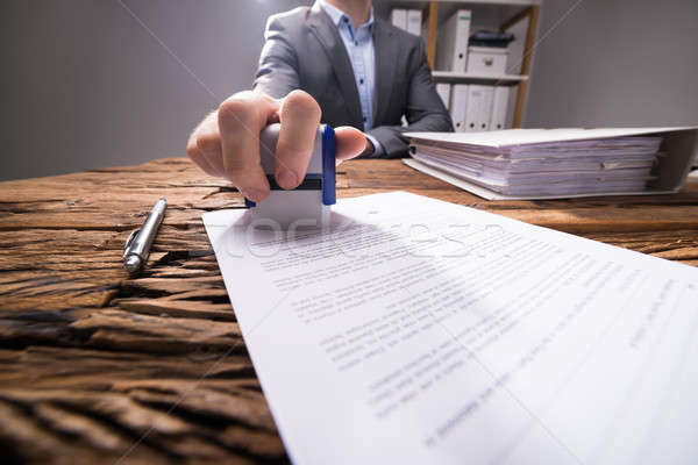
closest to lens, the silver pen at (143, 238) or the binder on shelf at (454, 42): silver pen
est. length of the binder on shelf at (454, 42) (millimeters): 295
